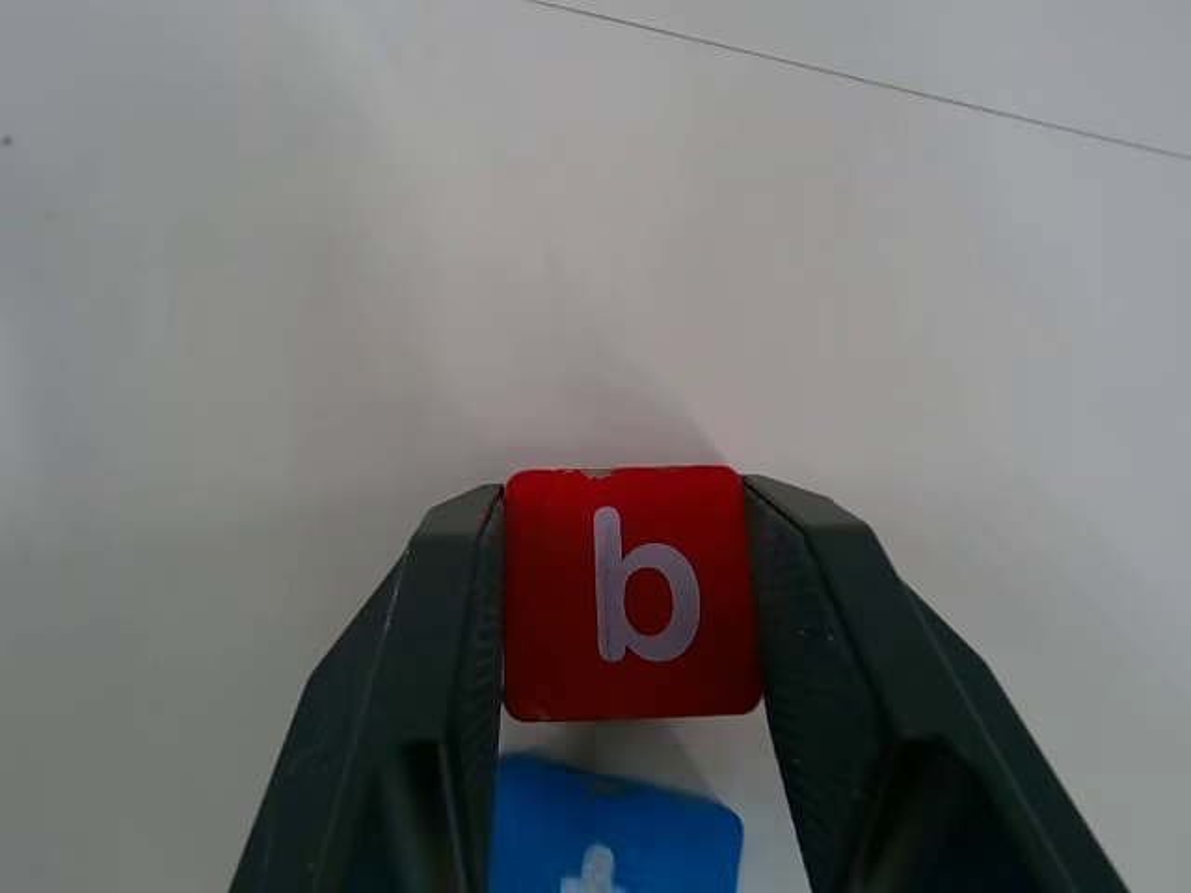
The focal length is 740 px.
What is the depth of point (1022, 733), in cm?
6.1
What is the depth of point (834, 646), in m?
0.065
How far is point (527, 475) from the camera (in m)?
0.095
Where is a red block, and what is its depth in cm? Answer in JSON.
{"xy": [626, 562], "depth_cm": 9.1}
